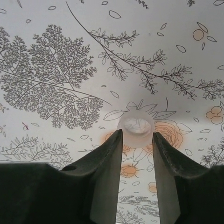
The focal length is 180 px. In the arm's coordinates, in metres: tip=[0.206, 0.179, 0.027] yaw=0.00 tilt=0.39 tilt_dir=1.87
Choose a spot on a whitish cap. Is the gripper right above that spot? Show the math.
Whitish cap: at (135, 125)
Going straight down, the gripper lands at: (139, 124)
Offset right in the image: about -0.003 m
Offset up in the image: about -0.001 m
Image right, in the arm's axes = (cos(yaw), sin(yaw)) = (cos(0.00), sin(0.00)) = (1.000, 0.000)
Image up, in the arm's axes = (-sin(yaw), cos(yaw)) = (0.000, 1.000)
Move = offset right * image right + offset up * image up = -0.003 * (1.000, 0.000) + (-0.001) * (0.000, 1.000) = (-0.003, -0.001) m
Goal = tip + move = (0.206, 0.179) + (-0.003, -0.001) = (0.203, 0.178) m
Distance to move = sqrt((-0.003)^2 + (-0.001)^2) = 0.003 m
Lined up (within 0.02 m)? 0.003 < 0.02, so yes
